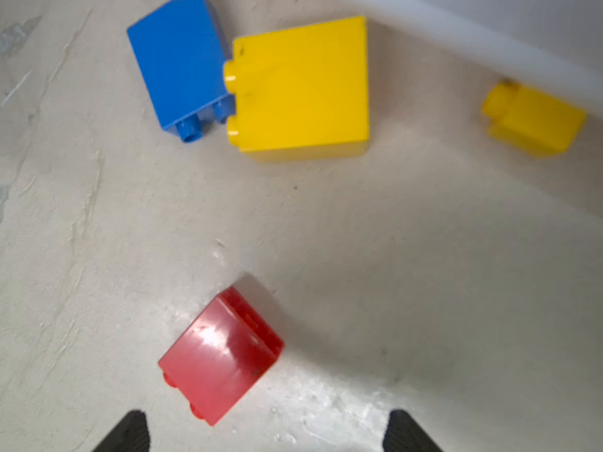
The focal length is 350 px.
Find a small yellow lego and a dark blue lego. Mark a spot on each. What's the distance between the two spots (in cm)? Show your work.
Small yellow lego: pixel (295, 72), depth ≈ 10.1 cm
Dark blue lego: pixel (178, 43), depth ≈ 12.6 cm
Gap in the image plane ≈ 4.5 cm
Depth gap = 12.6 - 10.1 = 2.5 cm
Straight-line distance = √(gap in the image plane² + depth gap²) = √(4.5² + 2.5²) = 5.1 cm
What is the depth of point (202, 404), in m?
0.134
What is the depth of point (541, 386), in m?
0.121
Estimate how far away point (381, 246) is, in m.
0.130
